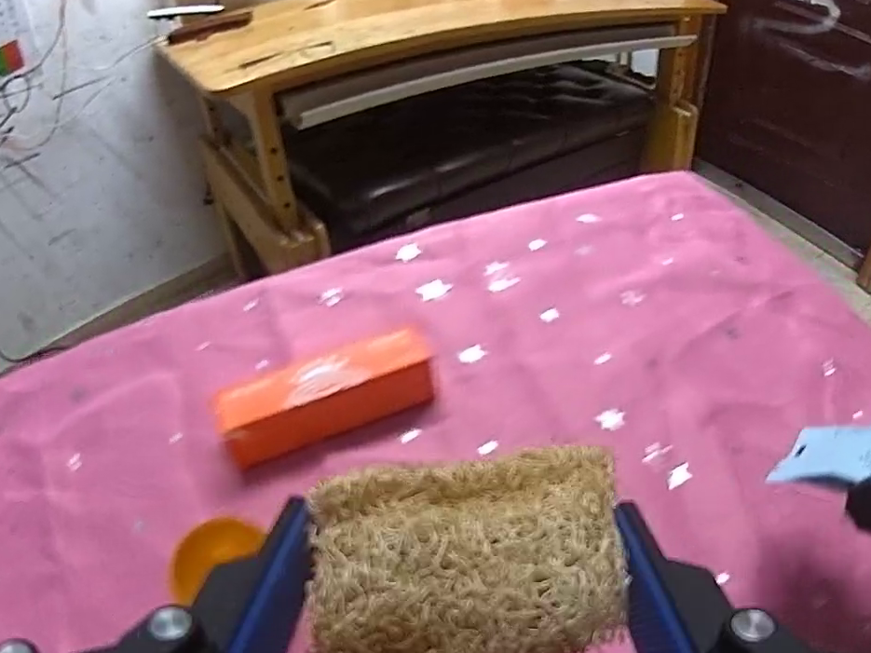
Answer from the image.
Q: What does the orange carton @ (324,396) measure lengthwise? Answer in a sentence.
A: The maximum extent of the orange carton @ (324,396) is roughly 3.6 in.
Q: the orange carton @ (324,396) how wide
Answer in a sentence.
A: The real-world width of the orange carton @ (324,396) is close to 1.3 in.
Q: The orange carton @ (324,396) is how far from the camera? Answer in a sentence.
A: Along the camera's viewing axis, the orange carton @ (324,396) is 8.8 in out.
